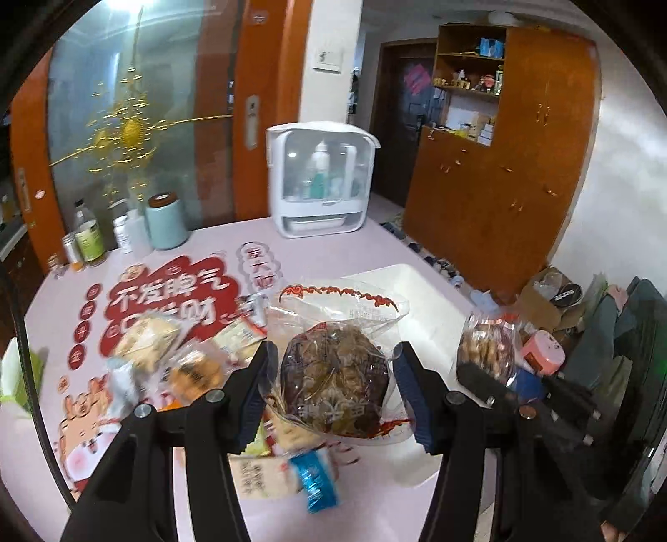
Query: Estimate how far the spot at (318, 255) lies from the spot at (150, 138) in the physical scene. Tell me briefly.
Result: About 0.587 m.
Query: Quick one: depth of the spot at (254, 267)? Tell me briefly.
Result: That's 0.567 m.
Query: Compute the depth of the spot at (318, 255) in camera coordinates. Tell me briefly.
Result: I'd say 0.633 m.
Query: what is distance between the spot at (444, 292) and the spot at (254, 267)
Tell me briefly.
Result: I'd say 0.446 m.
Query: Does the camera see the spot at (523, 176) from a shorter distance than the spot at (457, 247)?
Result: Yep.
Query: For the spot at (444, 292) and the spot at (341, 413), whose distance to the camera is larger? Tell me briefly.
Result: It's the spot at (444, 292).
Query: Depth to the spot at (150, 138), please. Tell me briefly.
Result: Depth: 0.485 m.
